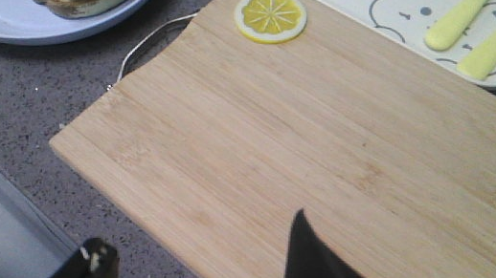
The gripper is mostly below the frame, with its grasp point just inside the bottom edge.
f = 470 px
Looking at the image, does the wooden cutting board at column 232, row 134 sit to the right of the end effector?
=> yes
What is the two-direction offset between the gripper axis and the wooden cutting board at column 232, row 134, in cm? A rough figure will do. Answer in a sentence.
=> The sideways and vertical offset from the gripper's axis to the wooden cutting board at column 232, row 134 is 3 centimetres to the right and 4 centimetres down.
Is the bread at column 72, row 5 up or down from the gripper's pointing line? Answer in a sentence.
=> In the gripper's own frame, pointing straight at the bread at column 72, row 5 requires the gripper to move up.
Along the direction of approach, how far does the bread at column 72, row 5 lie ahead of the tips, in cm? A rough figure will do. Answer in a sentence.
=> Only counting the approach direction, the bread at column 72, row 5 is forward of the fingertip plane by 31 centimetres.
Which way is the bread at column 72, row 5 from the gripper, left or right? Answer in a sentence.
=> The bread at column 72, row 5 lies to the gripper's left.
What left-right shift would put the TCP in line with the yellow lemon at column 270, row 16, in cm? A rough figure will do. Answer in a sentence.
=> To line the gripper up with the yellow lemon at column 270, row 16, it needs to move 6 centimetres to the right.
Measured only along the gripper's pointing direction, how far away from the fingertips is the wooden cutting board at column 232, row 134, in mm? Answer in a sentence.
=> The forward offset of the wooden cutting board at column 232, row 134 from the gripper's fingertips along the gripper's axis is 217 millimetres.
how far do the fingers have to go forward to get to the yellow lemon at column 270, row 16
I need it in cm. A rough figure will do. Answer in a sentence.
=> In the pointing direction, the distance still to close between the jaws and the yellow lemon at column 270, row 16 is 30 centimetres.
